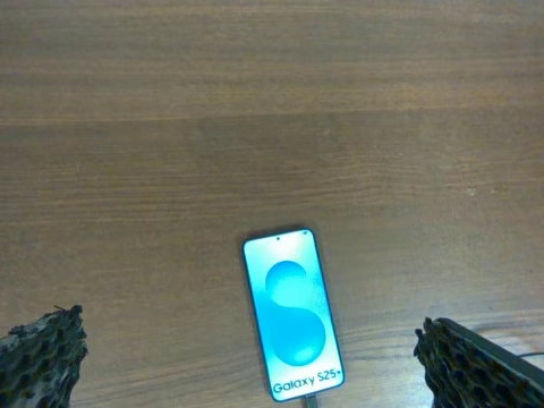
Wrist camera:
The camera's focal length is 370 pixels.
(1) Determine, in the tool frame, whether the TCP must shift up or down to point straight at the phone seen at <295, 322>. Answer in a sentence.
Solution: To aim directly at the phone seen at <295, 322>, the end effector must shift, in its own frame, down.
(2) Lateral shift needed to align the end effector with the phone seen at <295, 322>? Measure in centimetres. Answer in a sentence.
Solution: In the left-right direction, the phone seen at <295, 322> is displaced from the claw by 3.6 centimeters to the right.
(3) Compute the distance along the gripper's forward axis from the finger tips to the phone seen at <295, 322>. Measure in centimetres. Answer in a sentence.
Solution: The approach depth from the fingertips to the phone seen at <295, 322> is about 20.3 centimeters.
